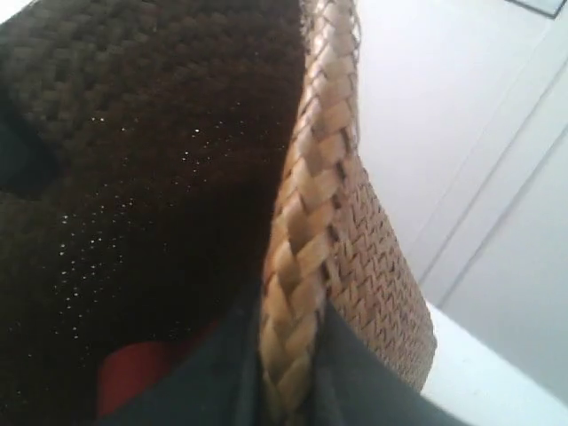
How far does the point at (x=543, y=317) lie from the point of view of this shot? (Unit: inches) 28.8in
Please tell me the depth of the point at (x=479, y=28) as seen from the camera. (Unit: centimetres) 71.3cm
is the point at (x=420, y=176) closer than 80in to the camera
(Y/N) Y
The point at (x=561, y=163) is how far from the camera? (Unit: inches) 26.1in
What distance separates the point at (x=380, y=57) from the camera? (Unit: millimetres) 851mm
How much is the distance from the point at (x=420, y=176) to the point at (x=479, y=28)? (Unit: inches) 10.7in
